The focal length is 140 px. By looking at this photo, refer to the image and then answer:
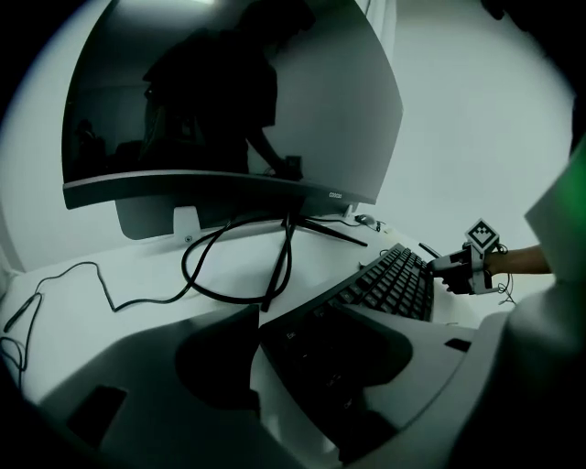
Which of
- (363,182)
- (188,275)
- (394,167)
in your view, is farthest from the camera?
(394,167)

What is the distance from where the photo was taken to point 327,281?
19.4cm

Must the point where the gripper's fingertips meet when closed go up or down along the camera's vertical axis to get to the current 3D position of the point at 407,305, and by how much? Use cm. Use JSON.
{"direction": "down", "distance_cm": 2.7}

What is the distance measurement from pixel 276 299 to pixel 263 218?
6.82 inches

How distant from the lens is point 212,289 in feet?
0.438

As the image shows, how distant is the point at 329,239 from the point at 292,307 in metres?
0.212

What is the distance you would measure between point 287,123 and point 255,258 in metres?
0.175

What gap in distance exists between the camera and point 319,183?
0.626 ft

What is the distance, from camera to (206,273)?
0.488 ft

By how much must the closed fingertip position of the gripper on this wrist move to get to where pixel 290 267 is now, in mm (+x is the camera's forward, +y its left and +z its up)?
(67, 13, 12)

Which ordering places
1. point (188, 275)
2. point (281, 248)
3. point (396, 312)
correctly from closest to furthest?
point (396, 312) < point (188, 275) < point (281, 248)

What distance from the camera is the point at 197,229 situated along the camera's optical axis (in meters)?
0.186

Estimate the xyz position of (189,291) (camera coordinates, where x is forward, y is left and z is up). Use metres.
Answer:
(0.120, 0.112, -0.060)

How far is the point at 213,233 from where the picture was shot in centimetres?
20.3

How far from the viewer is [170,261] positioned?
0.468 ft

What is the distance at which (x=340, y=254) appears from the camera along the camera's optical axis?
275mm

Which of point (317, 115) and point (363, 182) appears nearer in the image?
point (317, 115)

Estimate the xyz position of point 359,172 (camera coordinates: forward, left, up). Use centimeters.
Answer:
(26.0, -13.6, 13.2)

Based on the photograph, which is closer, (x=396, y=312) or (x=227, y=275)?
(x=396, y=312)

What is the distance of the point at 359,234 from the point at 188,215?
1.484 feet

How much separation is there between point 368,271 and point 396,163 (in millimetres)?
819

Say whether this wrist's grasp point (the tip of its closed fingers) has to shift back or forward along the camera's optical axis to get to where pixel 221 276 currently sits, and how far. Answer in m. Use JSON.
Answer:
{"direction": "forward", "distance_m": 0.043}

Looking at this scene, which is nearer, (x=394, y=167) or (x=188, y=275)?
(x=188, y=275)

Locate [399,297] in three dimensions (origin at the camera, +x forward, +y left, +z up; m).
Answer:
(0.128, -0.120, -0.071)

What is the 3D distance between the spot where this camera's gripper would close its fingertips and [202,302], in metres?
0.101

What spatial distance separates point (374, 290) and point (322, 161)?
17.1 cm

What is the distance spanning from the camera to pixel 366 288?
135mm
